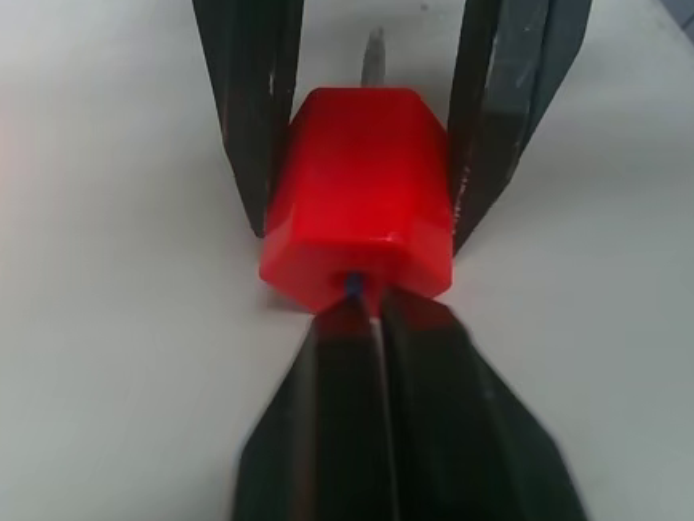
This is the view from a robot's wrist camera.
What's the depth of the red block in this frame? Reply in plain English. Not visible? Then just say "none". -> The red block sits about 3.6 in away.
How far does the camera sit from the point at column 502, row 128? Reply in plain English. -> Looks like 3.8 in.
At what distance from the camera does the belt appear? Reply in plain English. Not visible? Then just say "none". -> none
need distance the point at column 462, row 39 to the point at column 542, row 95
Reply in plain English. -> Approximately 0.7 in.
